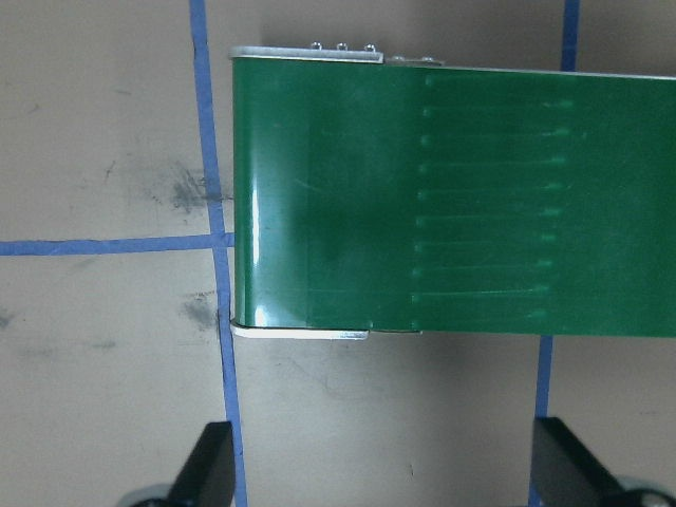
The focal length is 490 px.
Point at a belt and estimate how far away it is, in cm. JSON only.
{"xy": [454, 190], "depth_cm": 27.6}
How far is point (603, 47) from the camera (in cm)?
32.4
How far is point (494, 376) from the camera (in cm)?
37.8
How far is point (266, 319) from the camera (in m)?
0.288
